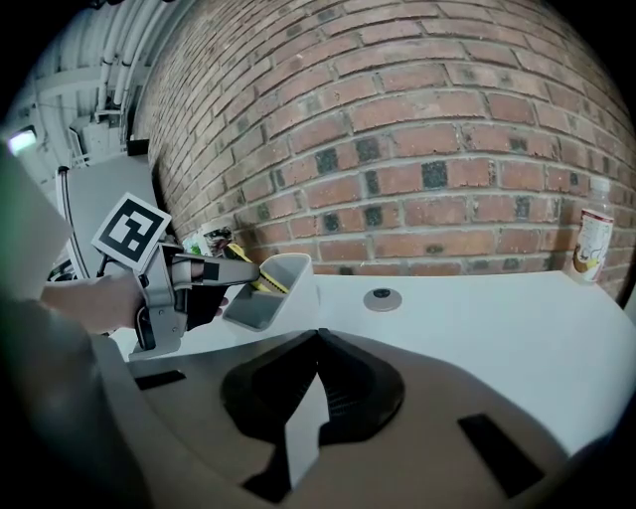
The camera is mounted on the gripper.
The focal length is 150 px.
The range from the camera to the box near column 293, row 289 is 0.166 meters.
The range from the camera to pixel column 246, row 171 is 0.327 meters.
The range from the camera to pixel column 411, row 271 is 0.266 meters.
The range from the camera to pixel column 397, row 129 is 0.180 meters.
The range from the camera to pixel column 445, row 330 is 0.136 meters.
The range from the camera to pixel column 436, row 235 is 0.221 meters.
